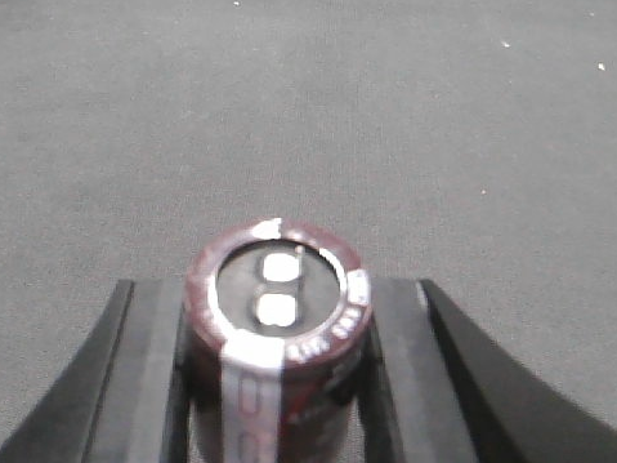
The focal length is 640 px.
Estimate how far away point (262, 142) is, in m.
0.553
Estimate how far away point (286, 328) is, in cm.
9.6
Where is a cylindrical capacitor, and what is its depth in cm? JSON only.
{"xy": [278, 299], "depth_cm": 10.0}
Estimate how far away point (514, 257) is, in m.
0.458
